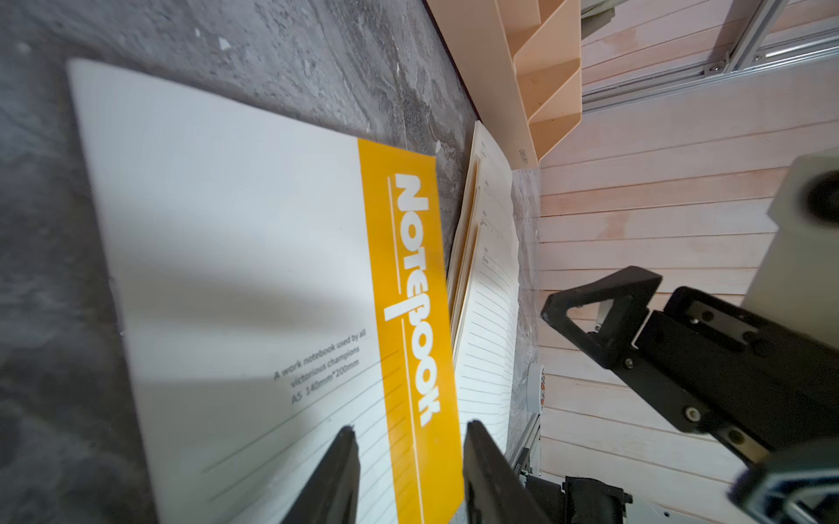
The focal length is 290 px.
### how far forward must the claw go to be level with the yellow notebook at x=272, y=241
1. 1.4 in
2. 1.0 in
1.

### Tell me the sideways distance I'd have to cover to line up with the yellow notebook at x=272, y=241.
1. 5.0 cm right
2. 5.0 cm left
2.

